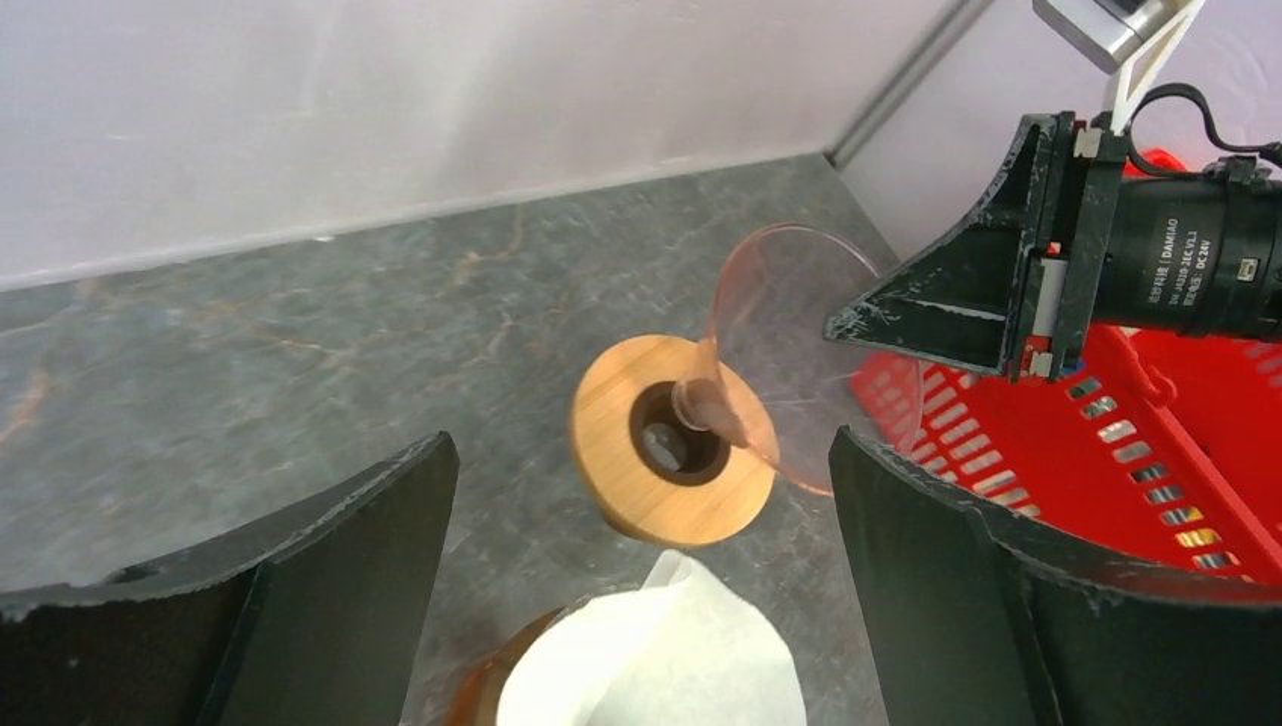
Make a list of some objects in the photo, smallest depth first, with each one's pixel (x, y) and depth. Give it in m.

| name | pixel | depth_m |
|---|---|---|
| white paper coffee filter | [682, 648] | 0.223 |
| round wooden container | [715, 489] | 0.347 |
| red plastic basket | [1152, 449] | 0.405 |

